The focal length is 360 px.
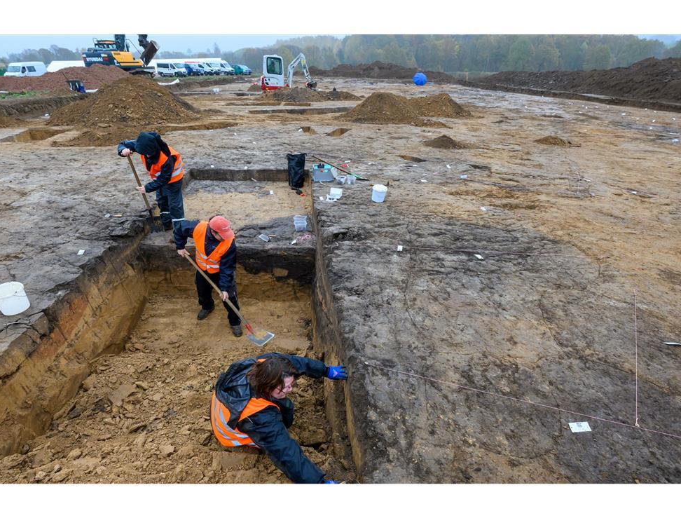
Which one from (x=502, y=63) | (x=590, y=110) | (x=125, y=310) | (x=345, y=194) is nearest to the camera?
(x=125, y=310)

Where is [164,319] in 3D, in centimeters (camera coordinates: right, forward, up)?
(-222, 434, -81)

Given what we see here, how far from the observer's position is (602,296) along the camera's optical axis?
3.40 meters

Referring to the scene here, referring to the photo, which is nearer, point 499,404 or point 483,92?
point 499,404

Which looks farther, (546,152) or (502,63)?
(502,63)

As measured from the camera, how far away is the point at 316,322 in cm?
416

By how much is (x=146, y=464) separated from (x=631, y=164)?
9.75m

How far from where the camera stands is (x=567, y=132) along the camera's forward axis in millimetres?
11283

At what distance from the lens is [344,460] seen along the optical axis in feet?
7.55

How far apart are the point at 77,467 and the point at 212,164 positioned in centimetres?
575

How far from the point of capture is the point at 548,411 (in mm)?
2305

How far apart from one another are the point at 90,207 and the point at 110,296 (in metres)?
1.83

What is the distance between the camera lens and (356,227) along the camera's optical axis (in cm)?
453

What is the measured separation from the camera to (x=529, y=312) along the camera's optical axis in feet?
10.4

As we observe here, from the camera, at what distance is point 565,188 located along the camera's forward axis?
6.23 metres

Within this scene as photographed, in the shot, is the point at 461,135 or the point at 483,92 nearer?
the point at 461,135

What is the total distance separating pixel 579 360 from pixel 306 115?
43.0 ft

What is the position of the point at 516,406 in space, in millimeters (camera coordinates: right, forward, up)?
(1103, 2325, -956)

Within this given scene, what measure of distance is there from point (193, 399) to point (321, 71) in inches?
1680

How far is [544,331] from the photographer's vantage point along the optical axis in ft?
9.71

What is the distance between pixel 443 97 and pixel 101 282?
527 inches

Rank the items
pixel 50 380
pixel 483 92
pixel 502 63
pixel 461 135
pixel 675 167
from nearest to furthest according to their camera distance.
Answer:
pixel 50 380
pixel 675 167
pixel 461 135
pixel 483 92
pixel 502 63

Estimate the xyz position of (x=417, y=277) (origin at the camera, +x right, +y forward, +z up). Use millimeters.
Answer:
(744, 3580, -222)
